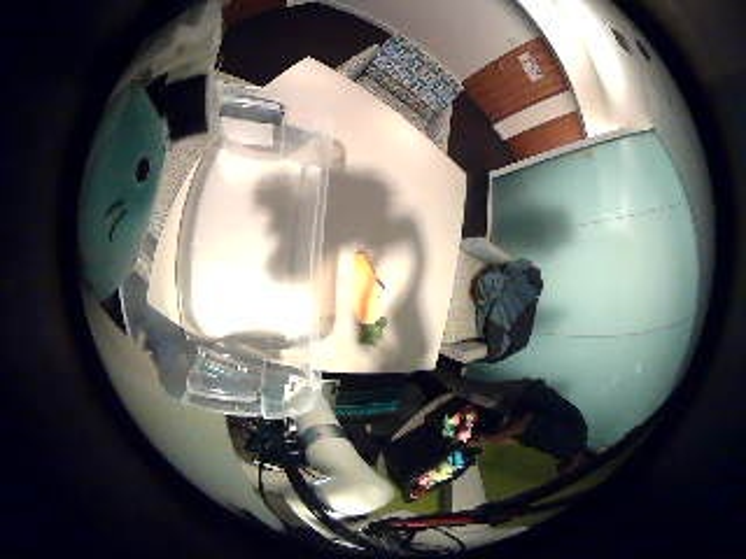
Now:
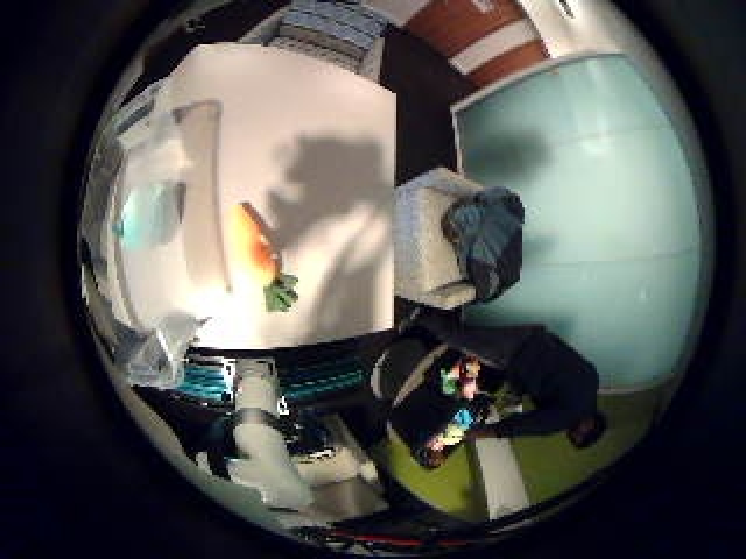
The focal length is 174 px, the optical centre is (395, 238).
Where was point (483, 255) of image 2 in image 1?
[500, 318]
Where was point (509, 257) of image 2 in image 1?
[522, 323]
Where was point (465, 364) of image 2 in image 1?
[464, 414]
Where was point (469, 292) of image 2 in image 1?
[483, 349]
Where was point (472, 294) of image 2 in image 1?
[484, 352]
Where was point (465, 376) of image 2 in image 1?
[463, 423]
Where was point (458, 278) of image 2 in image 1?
[475, 336]
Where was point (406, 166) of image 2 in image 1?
hidden
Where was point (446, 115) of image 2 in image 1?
[483, 179]
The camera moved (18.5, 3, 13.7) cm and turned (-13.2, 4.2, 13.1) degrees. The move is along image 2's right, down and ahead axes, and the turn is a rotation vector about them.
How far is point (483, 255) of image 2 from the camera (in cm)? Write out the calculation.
Match in image 1: (500, 318)
Lens distortion: too large to triangulate
Estimated depth: about 116.3 cm
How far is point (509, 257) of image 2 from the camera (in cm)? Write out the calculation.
Match in image 1: (522, 323)
Lens distortion: too large to triangulate
Estimated depth: about 111.9 cm
